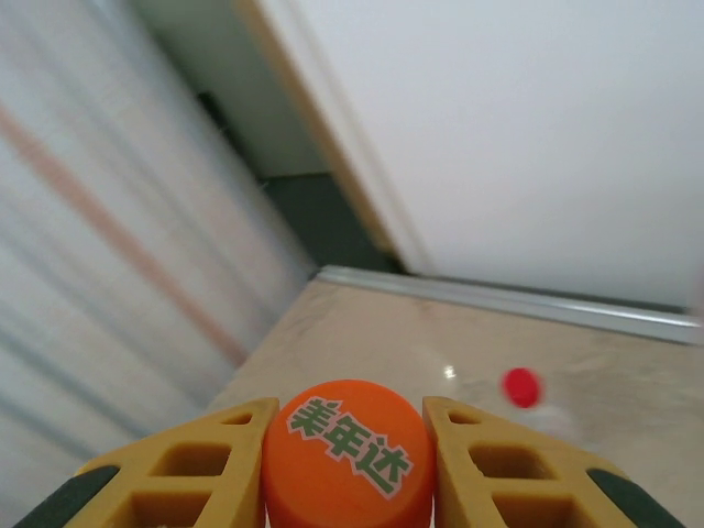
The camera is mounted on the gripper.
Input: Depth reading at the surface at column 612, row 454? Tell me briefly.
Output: Around 45.1 centimeters.
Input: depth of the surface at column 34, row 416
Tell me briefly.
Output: Looks like 69.5 centimeters.
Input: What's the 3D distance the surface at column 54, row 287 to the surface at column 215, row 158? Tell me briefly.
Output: roughly 36.5 centimeters
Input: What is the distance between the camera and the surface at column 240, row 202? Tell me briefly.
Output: Roughly 91.2 centimeters.
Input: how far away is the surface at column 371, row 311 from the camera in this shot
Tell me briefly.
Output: Maybe 80.5 centimeters.
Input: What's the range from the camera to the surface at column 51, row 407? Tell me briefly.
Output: About 71.0 centimeters from the camera.
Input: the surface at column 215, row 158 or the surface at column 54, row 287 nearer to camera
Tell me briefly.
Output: The nearer one is the surface at column 54, row 287.
